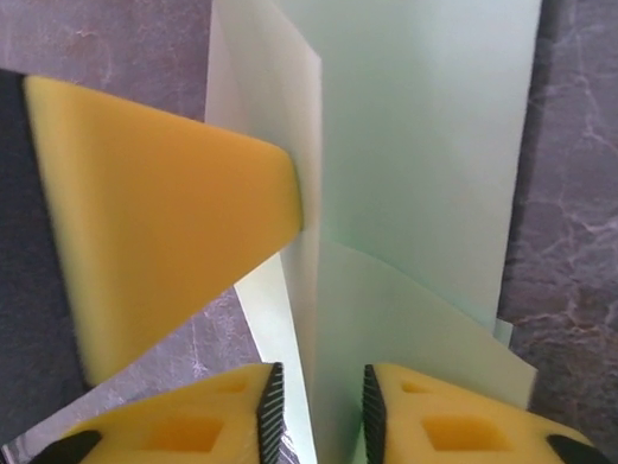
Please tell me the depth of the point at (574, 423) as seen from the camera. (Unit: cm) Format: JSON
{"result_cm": 7.3}
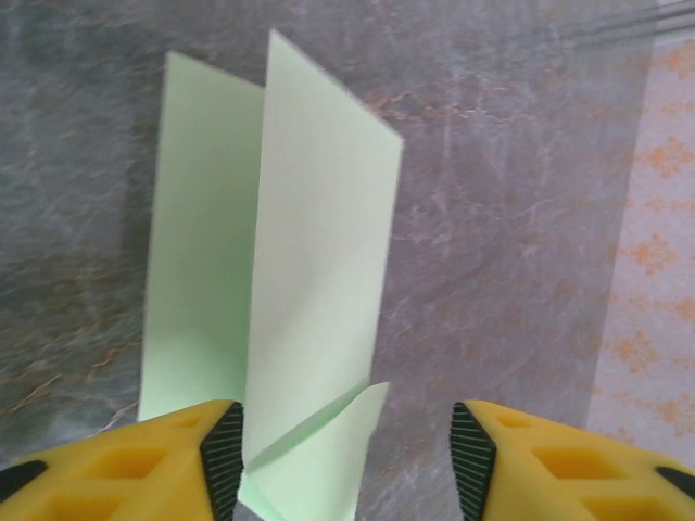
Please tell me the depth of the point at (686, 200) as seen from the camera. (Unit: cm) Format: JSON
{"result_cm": 59.2}
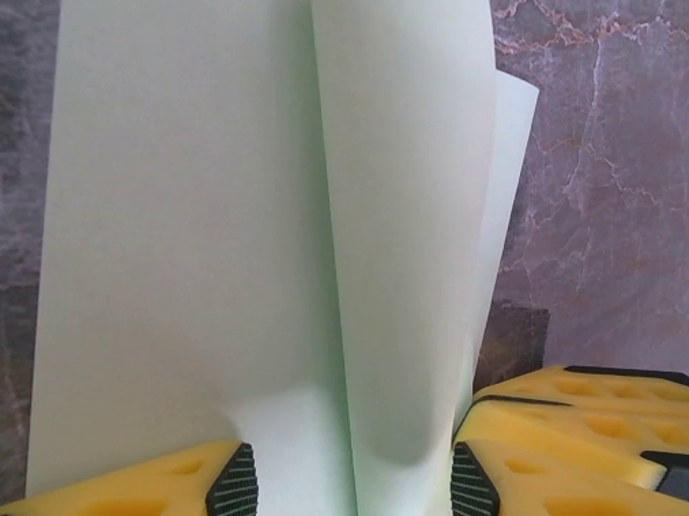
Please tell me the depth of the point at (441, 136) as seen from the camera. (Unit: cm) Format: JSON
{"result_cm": 8.2}
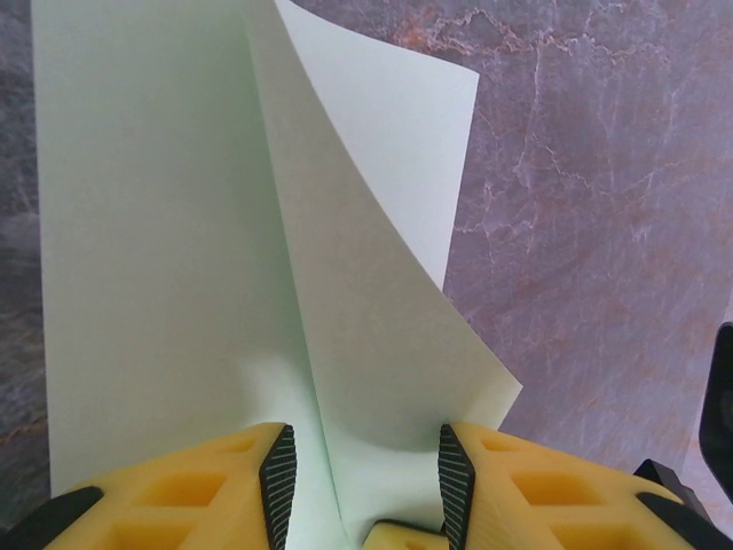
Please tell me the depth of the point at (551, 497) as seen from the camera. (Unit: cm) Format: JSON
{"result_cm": 7.1}
